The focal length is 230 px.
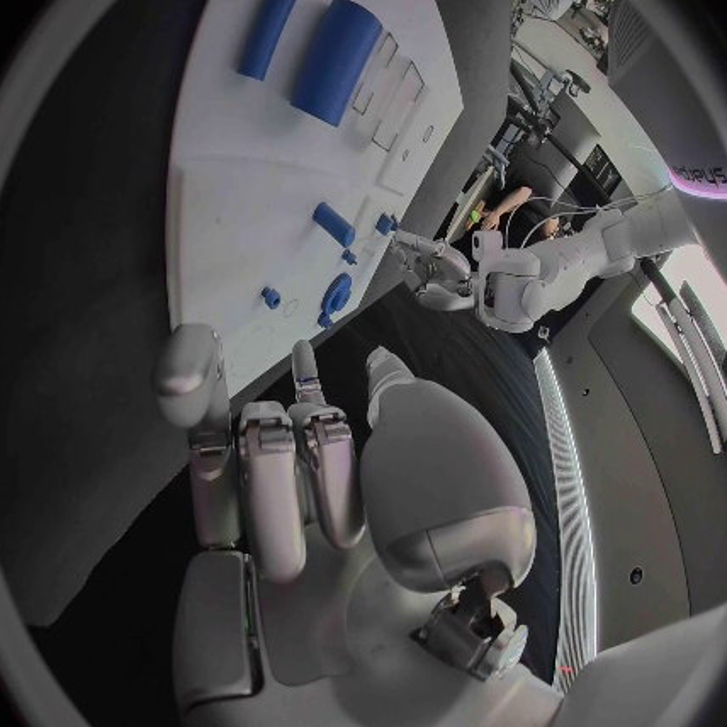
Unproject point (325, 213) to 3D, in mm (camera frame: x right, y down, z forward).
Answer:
(-32, -102, 176)

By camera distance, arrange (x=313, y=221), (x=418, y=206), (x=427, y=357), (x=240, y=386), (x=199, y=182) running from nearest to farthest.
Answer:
(x=199, y=182)
(x=313, y=221)
(x=240, y=386)
(x=418, y=206)
(x=427, y=357)

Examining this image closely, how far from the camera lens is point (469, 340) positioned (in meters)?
1.805

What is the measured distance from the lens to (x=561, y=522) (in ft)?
3.277

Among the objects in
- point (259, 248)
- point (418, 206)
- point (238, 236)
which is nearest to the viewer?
point (238, 236)

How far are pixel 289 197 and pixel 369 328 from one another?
0.986 meters

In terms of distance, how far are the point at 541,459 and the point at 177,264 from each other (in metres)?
2.042

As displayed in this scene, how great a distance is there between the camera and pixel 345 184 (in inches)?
7.86

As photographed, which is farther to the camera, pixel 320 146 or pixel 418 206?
pixel 418 206

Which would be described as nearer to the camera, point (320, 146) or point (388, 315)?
point (320, 146)

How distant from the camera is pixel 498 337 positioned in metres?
2.366

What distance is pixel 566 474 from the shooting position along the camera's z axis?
1.241m

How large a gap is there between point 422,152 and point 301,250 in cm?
22.7

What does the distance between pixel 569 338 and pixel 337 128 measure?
3.368 metres

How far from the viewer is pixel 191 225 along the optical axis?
0.094 meters

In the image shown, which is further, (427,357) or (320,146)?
(427,357)

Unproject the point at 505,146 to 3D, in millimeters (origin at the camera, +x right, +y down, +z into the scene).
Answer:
(942, -1192, 1107)

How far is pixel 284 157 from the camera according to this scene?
0.423 ft

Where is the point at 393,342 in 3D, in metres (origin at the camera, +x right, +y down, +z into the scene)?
(0.153, -0.089, 1.165)

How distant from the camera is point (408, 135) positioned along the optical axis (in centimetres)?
21.7

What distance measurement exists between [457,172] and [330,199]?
0.521 meters

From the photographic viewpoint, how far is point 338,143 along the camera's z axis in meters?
0.160

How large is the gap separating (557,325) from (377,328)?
299.1cm
